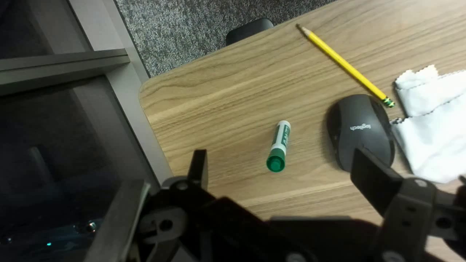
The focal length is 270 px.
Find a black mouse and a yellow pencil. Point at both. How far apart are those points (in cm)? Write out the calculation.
Black mouse: at (360, 131), depth ≈ 29.9 cm
Yellow pencil: at (346, 65), depth ≈ 30.8 cm
Offset across the image ≈ 7.7 cm
Depth offset = 30.8 − 29.9 = 0.9 cm
Total distance = √(offset across the image² + depth offset²) = √(7.7² + 0.9²) = 7.8 cm
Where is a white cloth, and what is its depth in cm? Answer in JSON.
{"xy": [433, 134], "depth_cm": 30.8}
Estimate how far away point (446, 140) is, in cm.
30.7
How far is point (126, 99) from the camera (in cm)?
123.4
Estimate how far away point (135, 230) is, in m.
0.092
